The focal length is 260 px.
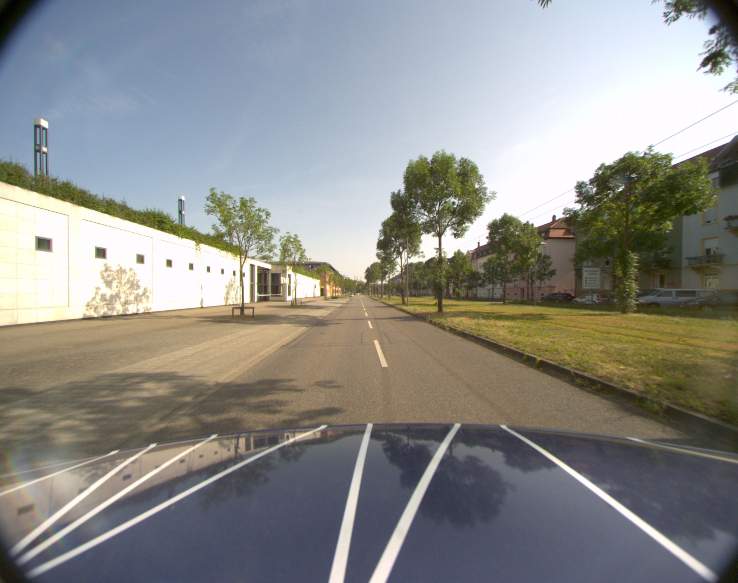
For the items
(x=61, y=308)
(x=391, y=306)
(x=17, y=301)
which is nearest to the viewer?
(x=17, y=301)

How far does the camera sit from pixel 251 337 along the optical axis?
9.63 metres

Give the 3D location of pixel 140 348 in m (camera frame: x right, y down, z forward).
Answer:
(-6.81, 1.60, 7.68)

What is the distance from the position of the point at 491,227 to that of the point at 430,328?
21940mm

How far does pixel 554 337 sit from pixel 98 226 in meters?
21.0

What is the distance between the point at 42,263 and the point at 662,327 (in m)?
26.0

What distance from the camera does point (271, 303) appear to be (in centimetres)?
3309

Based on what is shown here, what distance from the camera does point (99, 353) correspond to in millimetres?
6954

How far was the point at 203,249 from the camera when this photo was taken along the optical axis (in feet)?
72.7

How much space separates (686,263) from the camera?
29.2 m

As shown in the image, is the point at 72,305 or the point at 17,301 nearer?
the point at 17,301

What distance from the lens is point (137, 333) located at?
10.1 meters

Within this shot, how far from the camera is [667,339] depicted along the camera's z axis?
8150mm

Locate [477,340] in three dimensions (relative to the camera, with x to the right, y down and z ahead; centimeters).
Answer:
(328, 141, 799)

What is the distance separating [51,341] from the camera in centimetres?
832

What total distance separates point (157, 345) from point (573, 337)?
13.1 metres

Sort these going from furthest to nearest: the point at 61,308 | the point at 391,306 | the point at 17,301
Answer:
the point at 391,306
the point at 61,308
the point at 17,301

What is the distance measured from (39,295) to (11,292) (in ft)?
2.91

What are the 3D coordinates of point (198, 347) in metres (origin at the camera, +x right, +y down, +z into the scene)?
(-5.25, 1.62, 7.90)

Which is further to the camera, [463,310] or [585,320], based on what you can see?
[463,310]

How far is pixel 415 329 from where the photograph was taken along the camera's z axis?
11.4m

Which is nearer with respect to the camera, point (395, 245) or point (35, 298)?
point (35, 298)

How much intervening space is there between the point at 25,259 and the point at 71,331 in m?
3.68
